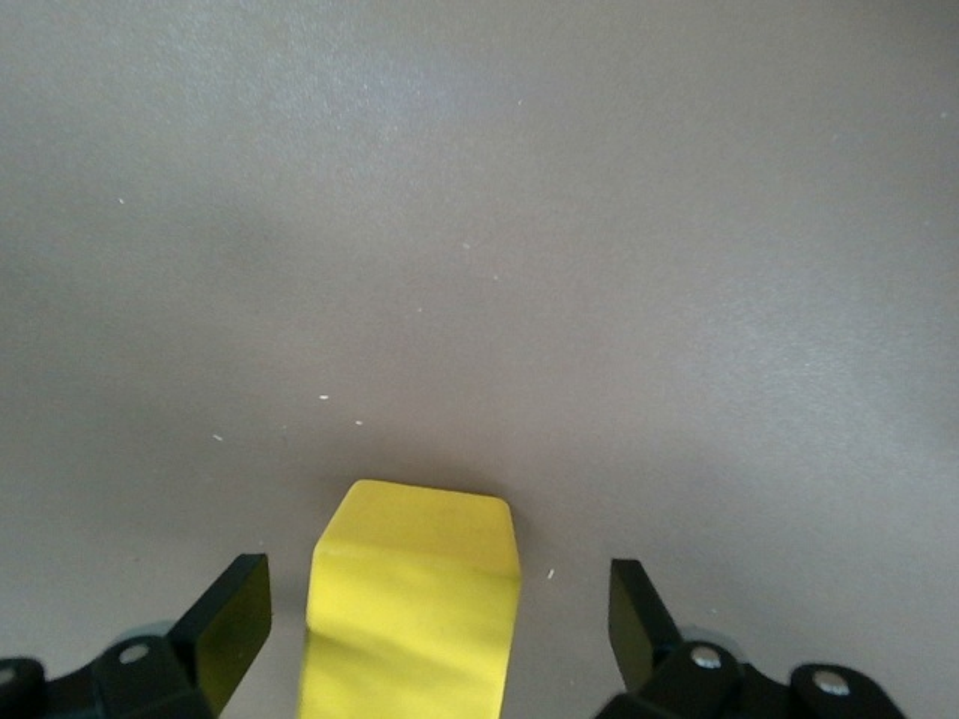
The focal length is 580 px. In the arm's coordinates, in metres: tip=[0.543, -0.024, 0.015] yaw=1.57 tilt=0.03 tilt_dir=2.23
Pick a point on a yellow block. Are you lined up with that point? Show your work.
Yellow block: at (414, 580)
Going straight down, the gripper lands at: (444, 572)
Gap right in the image ≈ -0.006 m
Gap up in the image ≈ 0.012 m
Image right, in the arm's axes = (cos(yaw), sin(yaw)) = (cos(1.57), sin(1.57)) = (0.001, 1.000)
Image up, in the arm's axes = (-sin(yaw), cos(yaw)) = (-1.000, 0.001)
Move = gap right × image right + gap up × image up = -0.006 × (0.001, 1.000) + 0.012 × (-1.000, 0.001) = (-0.012, -0.006) m
Target = tip + move = (0.543, -0.024) + (-0.012, -0.006) = (0.531, -0.030) m
Length of the move = √((-0.012)² + (-0.006)²) = 0.013 m
Lined up (within 0.02 m)? 0.013 < 0.02, so yes
